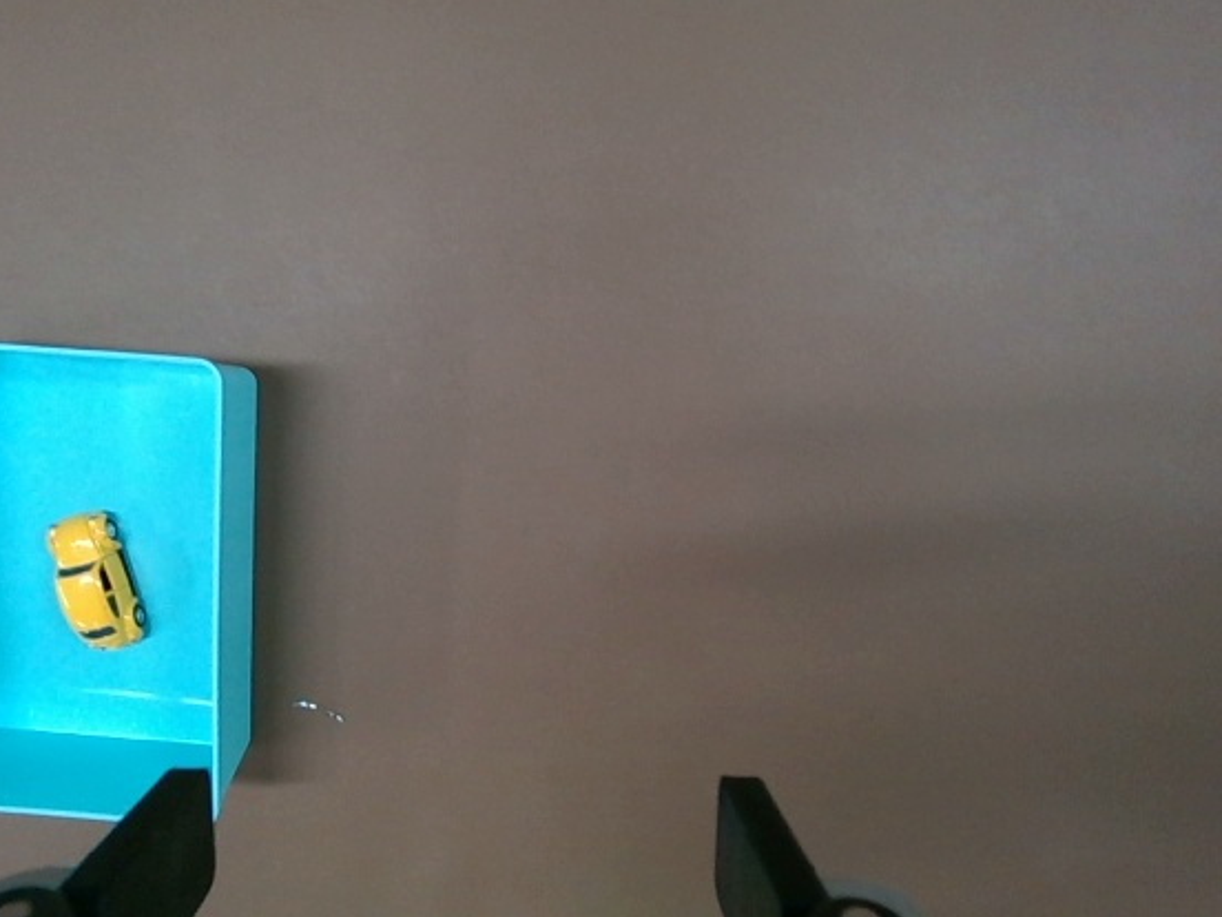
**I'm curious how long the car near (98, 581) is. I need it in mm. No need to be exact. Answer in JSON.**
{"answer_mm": 103}

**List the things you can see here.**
Yellow toy car, blue container, brown surface, small shiny bits, black gripper fingers

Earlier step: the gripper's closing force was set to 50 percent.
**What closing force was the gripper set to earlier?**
The gripper's closing force was set to 50 percent.

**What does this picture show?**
A yellow toy car sits in a bright blue open container on a plain brown surface, with two black gripper fingers at the bottom edge.

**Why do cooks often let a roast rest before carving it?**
Resting helps the meat keep more of its juices when it is cut.

